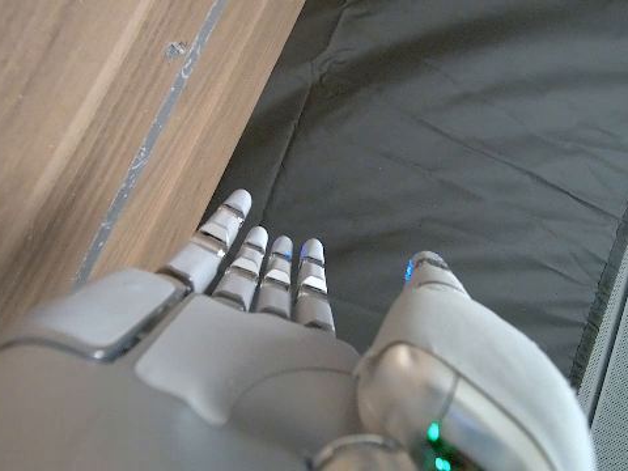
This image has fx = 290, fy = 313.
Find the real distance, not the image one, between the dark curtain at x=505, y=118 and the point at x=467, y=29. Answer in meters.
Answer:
0.189m
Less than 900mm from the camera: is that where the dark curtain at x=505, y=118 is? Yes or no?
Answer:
yes
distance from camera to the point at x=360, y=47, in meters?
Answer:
0.598m
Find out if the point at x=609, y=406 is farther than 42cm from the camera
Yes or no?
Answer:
yes
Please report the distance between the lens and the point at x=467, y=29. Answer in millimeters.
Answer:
638mm
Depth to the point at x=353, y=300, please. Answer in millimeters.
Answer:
559mm
